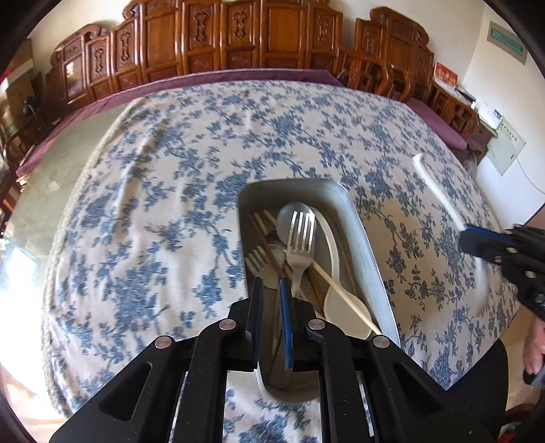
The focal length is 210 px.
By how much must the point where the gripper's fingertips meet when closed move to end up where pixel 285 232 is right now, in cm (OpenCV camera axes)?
(1.4, -3.4, 9.3)

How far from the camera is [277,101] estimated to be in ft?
1.446

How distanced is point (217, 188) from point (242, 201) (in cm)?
8.6

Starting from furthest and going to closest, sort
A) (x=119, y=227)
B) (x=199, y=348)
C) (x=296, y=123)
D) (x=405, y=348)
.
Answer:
(x=296, y=123), (x=119, y=227), (x=405, y=348), (x=199, y=348)

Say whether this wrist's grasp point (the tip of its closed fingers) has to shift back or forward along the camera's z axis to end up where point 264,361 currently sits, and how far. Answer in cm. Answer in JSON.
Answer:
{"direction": "forward", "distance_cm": 4.0}

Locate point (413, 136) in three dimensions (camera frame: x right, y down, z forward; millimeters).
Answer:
(390, -263, 439)

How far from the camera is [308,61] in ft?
3.023

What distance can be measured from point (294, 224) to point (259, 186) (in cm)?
5.5

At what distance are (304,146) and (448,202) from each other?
0.324 meters

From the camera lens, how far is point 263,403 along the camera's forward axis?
151mm

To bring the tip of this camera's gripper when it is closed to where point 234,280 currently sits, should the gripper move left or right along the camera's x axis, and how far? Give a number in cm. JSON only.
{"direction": "left", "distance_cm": 4.0}

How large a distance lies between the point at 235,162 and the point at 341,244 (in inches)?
7.81

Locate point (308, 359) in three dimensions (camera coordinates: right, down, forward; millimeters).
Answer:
(13, 46, 65)

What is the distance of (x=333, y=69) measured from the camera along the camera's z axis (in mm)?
948

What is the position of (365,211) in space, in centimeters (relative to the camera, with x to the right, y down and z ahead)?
(13.3, -2.9, 27.9)

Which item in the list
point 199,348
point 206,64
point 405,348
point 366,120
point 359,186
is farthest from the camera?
point 206,64

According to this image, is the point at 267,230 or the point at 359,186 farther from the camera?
the point at 359,186

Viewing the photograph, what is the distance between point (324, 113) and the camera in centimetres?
42.6

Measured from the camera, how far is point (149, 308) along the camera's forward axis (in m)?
0.189

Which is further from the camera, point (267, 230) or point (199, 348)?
point (267, 230)

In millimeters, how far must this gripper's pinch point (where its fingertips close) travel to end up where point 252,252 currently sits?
79

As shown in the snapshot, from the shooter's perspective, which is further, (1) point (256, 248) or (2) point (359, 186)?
(2) point (359, 186)

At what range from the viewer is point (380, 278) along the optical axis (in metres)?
0.169

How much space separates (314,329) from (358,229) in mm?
150

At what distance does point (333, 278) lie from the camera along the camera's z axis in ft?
0.678

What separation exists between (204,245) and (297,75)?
1.063 m

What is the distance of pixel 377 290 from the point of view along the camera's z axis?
0.175m
